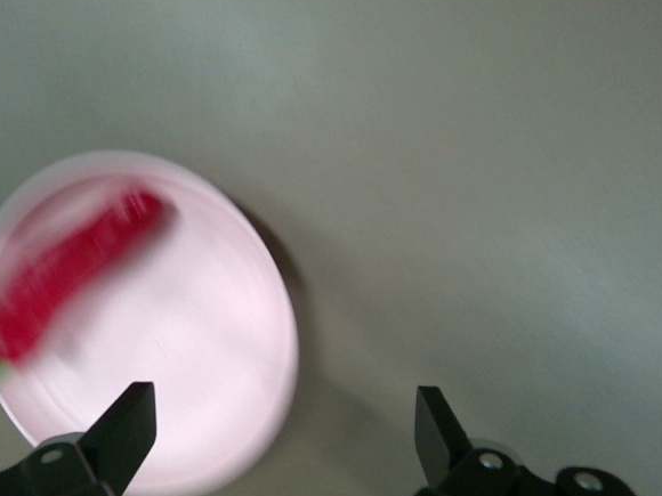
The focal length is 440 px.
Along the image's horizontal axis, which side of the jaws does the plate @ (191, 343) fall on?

left

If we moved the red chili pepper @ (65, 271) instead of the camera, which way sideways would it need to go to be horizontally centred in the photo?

right

